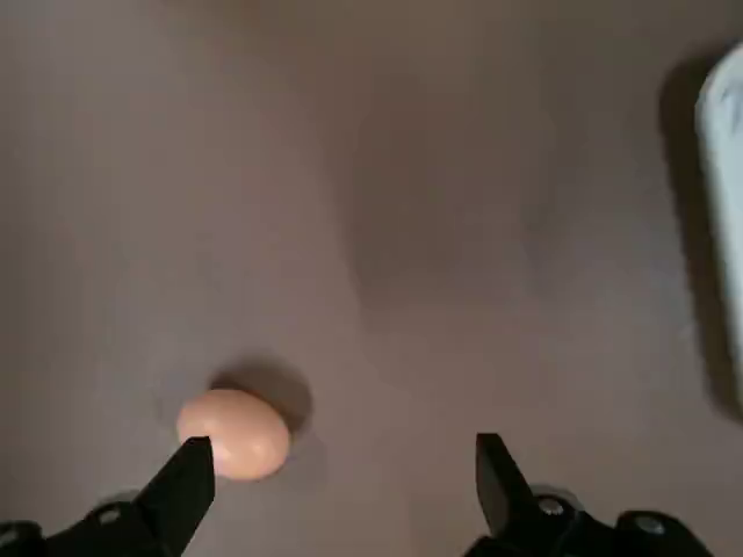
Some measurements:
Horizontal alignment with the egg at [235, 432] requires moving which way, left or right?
Going by the photo, left.

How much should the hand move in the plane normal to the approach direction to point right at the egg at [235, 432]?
It's 6.0 centimeters to the left and 2.8 centimeters down.

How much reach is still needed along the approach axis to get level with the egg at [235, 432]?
Something like 6.3 centimeters.

